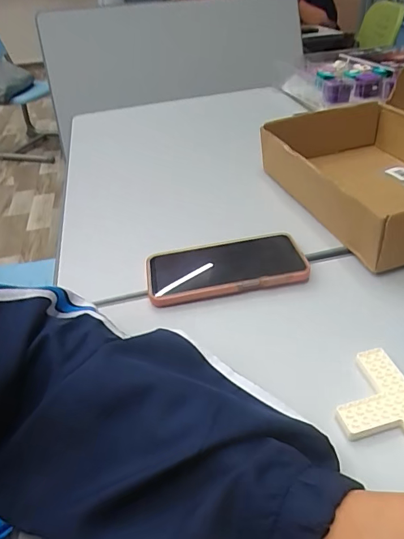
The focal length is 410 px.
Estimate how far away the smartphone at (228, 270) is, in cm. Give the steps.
Edge pixels: (147, 285), (305, 257)
Actual size parallel to the image plane ≈ 17.5 cm
Size in the image = √((305 - 147)² + (285 - 257)²) = 160 px
Distance from the camera = focal length · actual size / size in the image = 410 · 17.5 / 160 = 44.8 cm
